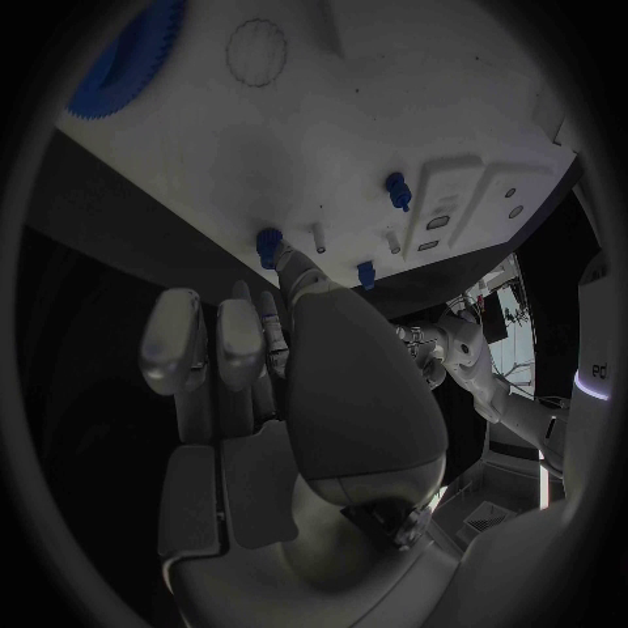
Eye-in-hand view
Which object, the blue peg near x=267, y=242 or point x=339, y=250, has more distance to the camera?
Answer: point x=339, y=250
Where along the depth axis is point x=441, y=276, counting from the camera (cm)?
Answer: 29.4 cm
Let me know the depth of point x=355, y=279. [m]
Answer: 0.242 m
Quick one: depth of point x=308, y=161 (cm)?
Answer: 8.5 cm
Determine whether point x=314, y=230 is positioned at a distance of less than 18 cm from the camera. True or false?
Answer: true
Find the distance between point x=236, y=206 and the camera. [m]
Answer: 0.101 m
